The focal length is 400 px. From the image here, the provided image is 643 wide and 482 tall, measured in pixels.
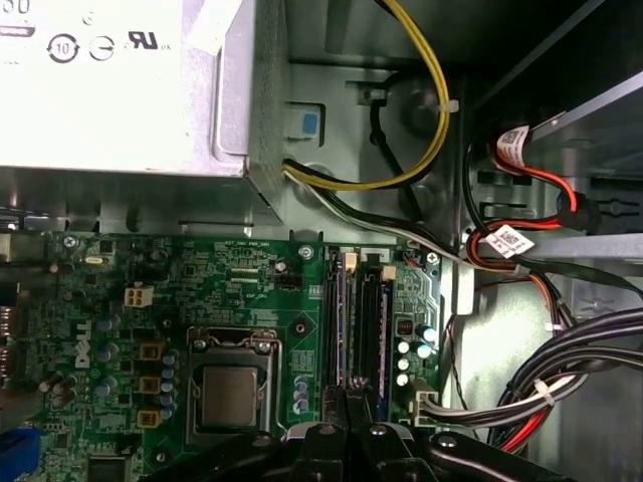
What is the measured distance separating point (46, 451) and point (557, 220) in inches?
11.32

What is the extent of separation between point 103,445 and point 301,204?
17.8 cm

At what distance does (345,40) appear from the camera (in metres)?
0.214

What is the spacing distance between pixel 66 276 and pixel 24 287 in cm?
2.4

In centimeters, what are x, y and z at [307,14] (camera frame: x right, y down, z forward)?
(-0.6, -11.1, 18.9)

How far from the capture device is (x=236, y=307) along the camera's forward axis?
0.227m

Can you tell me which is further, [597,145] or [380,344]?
[380,344]

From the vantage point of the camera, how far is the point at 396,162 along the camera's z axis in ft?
0.789

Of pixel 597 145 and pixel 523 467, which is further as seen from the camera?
pixel 597 145

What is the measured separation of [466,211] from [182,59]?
195mm

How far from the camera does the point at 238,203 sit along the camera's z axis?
13.7 centimetres

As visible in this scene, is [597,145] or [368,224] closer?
[597,145]

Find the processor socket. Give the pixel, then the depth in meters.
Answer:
[228,393], 0.220 meters

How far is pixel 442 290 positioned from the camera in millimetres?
240

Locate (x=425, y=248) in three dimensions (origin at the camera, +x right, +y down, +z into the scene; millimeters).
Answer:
(60, 1, 228)

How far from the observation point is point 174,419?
0.222 meters

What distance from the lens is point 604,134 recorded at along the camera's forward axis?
6.36 inches

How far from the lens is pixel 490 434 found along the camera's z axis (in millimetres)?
190
